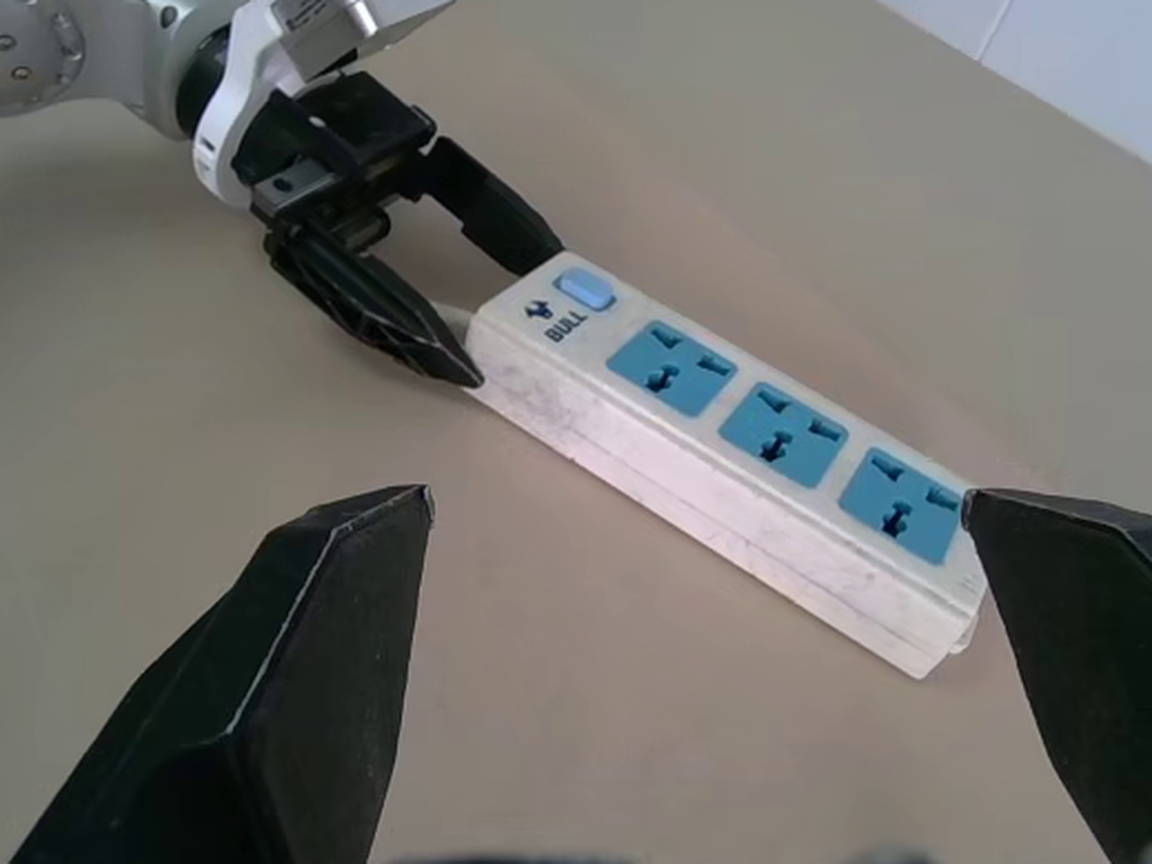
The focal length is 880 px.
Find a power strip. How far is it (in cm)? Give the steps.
Position in the image: (802, 491)
Opposite edges: (497, 298), (978, 604)
Span in pixels = sqrt((978 - 497)^2 + (604 - 298)^2) = 570 px
Real span ≈ 17.6 cm
Depth = focal length * real span / span in pixels = 880 * 17.6 / 570 = 27.2 cm
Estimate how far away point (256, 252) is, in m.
0.321
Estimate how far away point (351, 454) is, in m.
0.273
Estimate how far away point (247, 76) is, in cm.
27.5
